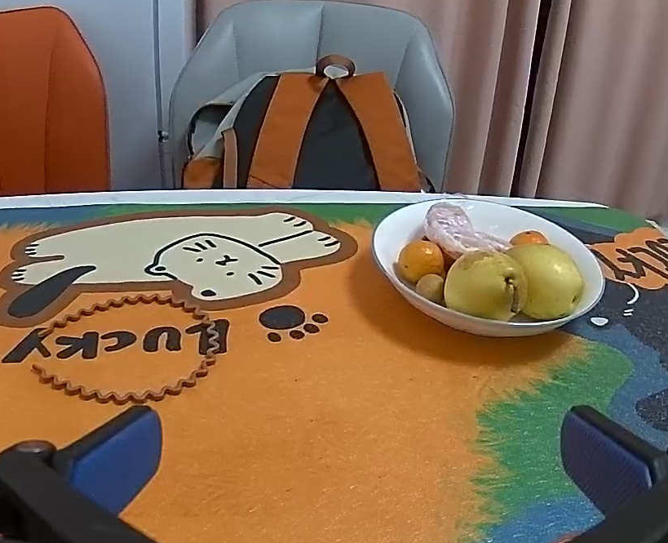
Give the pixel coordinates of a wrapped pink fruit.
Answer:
(457, 226)

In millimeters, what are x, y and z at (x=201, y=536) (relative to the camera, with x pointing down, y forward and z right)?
(150, 317, -77)

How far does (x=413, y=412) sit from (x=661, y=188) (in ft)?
6.710

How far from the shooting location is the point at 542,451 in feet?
1.257

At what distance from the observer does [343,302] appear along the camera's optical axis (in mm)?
519

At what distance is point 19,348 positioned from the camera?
0.436 meters

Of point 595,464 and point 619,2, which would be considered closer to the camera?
point 595,464

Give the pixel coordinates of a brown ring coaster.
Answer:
(126,347)

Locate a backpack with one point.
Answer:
(314,131)

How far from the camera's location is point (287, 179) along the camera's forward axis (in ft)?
2.893

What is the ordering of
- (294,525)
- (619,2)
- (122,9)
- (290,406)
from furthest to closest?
(619,2) > (122,9) > (290,406) > (294,525)

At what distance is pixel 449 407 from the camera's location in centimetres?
41.7

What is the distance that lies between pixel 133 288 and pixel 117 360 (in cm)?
9.7

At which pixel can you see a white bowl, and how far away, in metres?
[585,295], 0.487 metres

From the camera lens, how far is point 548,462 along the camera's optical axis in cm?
37.5

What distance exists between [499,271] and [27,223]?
0.493 metres

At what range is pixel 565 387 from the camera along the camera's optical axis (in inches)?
17.28

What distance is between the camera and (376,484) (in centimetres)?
35.8

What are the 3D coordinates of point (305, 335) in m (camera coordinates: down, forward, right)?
(0.050, 0.480, -0.023)

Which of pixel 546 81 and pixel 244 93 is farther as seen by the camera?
pixel 546 81

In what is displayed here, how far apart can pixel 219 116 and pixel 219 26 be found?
0.179 meters
